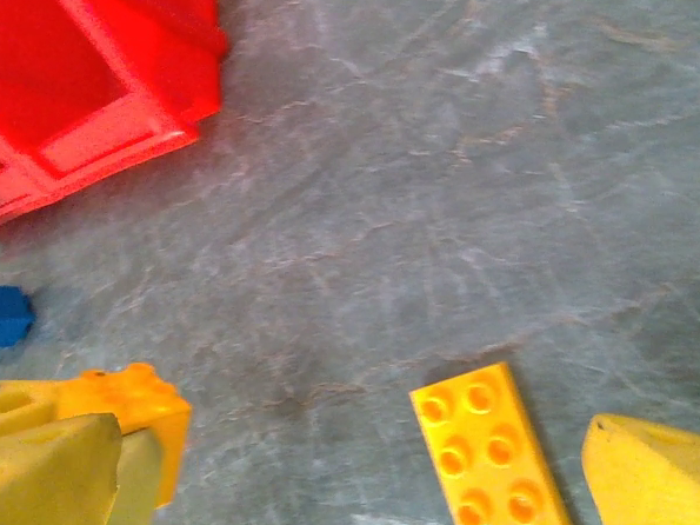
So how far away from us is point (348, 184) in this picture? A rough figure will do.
19 cm
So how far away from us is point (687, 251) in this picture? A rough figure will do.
12 cm
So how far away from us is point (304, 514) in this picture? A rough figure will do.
19 cm
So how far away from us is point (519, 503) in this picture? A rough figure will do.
13 cm
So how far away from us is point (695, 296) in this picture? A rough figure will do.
12 cm
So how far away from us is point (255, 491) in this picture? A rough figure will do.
20 cm
